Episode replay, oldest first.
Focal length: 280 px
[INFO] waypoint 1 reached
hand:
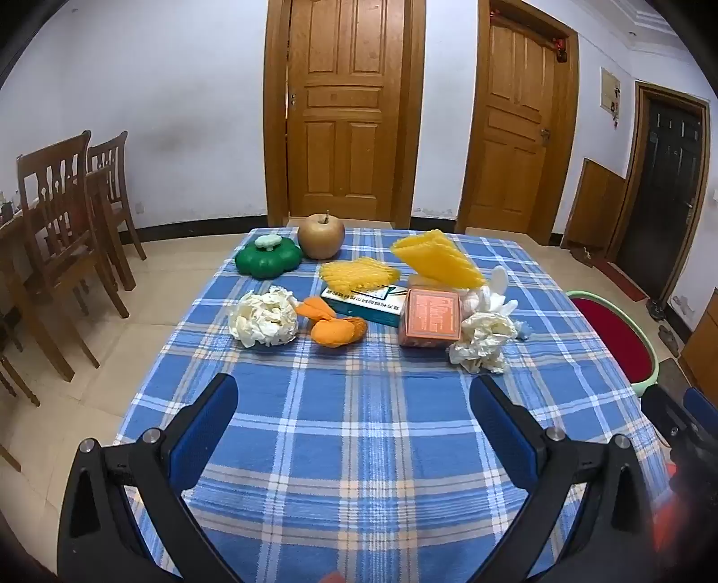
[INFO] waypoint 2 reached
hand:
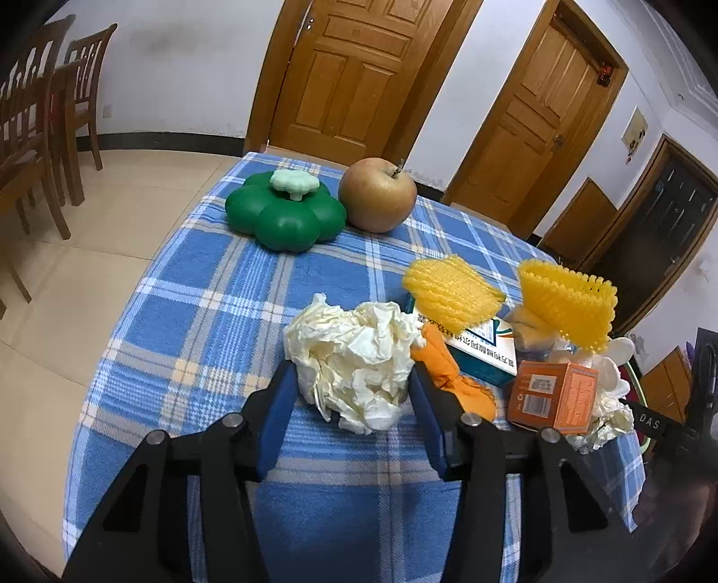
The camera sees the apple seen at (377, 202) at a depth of 21 cm.
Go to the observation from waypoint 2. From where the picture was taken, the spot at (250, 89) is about 112 cm away.
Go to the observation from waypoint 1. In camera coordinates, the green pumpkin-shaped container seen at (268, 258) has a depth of 35 cm.
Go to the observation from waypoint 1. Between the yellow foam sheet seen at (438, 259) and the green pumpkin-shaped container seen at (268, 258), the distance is 22 cm.
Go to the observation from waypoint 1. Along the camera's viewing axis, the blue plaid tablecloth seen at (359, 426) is 19 cm out.
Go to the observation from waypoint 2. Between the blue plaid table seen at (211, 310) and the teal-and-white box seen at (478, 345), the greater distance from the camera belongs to the teal-and-white box.
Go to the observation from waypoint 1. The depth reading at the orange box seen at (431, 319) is 23 cm.
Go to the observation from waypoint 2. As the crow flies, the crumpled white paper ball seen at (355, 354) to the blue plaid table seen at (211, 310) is 9 cm.
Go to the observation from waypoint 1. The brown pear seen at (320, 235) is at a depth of 37 cm.
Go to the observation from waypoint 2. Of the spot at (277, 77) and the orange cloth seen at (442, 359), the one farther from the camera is the spot at (277, 77).
